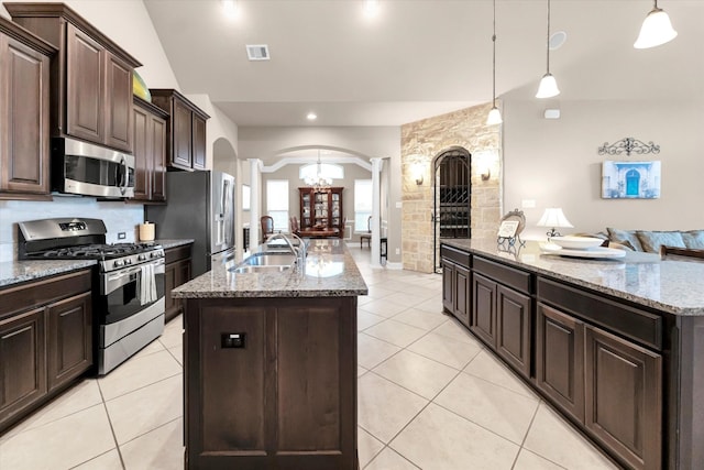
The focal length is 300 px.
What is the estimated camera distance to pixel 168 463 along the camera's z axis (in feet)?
4.67

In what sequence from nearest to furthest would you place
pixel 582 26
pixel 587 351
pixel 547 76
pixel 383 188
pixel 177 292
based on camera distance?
pixel 177 292 → pixel 587 351 → pixel 547 76 → pixel 582 26 → pixel 383 188

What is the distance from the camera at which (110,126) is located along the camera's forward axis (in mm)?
2508

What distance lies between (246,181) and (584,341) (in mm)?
8323

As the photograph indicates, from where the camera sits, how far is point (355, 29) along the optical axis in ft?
12.6

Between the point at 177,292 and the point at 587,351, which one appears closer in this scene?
the point at 177,292

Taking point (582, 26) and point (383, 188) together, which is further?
point (383, 188)

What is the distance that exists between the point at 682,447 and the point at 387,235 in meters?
5.40

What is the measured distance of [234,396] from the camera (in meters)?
1.31

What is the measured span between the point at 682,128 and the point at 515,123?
8.51 ft

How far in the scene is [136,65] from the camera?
2781 millimetres

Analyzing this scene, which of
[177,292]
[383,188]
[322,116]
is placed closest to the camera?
[177,292]

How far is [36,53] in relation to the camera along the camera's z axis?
1.99m

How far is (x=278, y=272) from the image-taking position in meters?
1.66

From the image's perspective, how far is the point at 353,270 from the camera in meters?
1.69

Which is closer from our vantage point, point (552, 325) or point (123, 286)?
point (552, 325)

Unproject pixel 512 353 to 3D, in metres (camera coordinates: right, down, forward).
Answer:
(1.15, 0.85, 2.16)

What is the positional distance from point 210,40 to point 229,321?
4.13 meters

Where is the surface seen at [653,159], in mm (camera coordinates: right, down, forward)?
(4820, -1212, 4812)

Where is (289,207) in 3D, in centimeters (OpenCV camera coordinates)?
(-215, -95, 1042)

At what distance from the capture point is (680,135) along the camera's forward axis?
4762mm

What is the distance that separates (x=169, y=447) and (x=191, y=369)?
60 cm

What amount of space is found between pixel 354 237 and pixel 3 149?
8.95 meters
